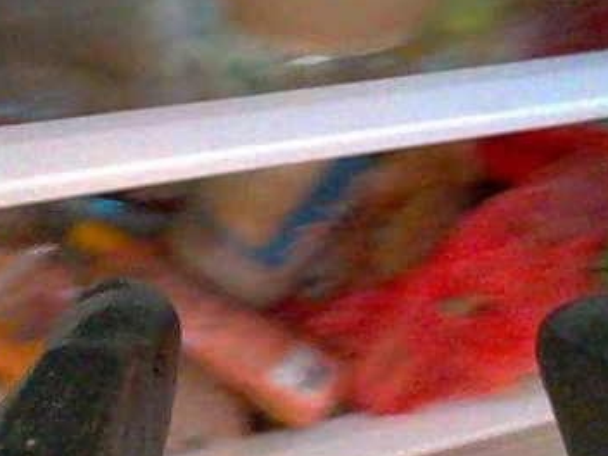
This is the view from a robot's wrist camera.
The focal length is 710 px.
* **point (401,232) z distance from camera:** 36.0 centimetres
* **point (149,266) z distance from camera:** 32.9 centimetres
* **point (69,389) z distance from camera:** 6.7 centimetres
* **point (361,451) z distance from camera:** 35.3 centimetres
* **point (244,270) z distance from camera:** 34.2 centimetres
